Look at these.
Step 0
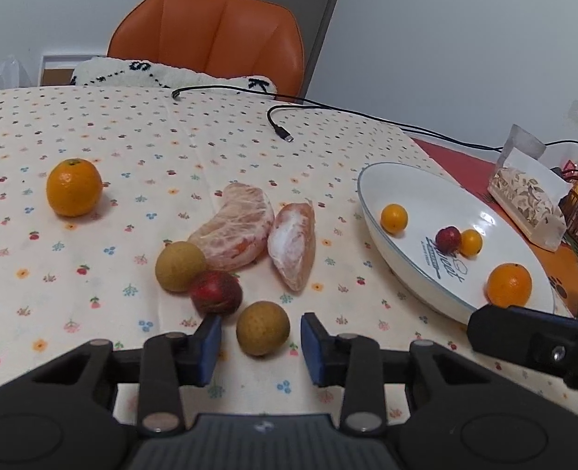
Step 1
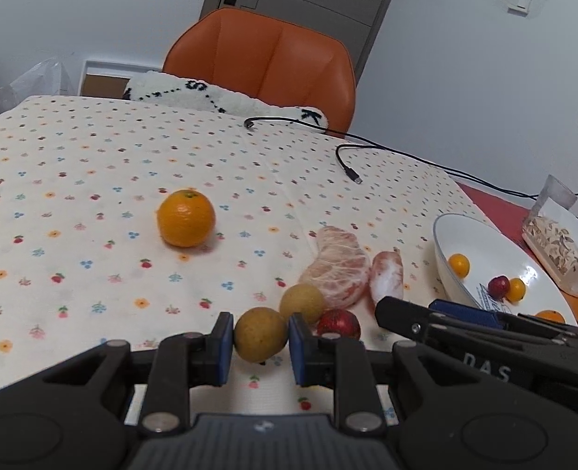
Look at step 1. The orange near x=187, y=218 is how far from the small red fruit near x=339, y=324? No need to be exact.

0.11 m.

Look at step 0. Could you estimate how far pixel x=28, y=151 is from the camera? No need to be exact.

0.23 m.

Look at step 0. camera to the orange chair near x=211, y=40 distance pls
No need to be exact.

0.76 m.

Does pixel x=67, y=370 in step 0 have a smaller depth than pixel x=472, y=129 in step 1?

Yes.

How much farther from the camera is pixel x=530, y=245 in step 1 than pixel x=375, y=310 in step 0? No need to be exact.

0.29 m.

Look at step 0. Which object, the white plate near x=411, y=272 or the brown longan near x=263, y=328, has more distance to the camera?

The white plate.

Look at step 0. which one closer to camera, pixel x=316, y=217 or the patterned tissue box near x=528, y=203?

Pixel x=316, y=217.

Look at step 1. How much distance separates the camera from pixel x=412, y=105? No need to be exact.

1.36 m.

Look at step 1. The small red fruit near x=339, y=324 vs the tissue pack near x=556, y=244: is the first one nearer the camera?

Yes.

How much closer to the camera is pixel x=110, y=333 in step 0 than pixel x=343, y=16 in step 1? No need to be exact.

1.34 m.

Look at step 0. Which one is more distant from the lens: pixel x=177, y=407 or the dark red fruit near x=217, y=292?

The dark red fruit near x=217, y=292.

